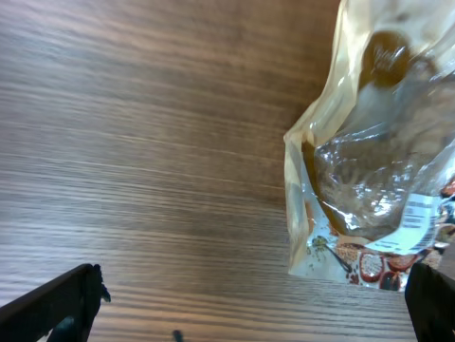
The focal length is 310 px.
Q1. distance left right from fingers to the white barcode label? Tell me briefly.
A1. About 8.6 cm right.

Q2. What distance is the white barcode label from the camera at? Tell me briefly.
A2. It's 16.6 cm away.

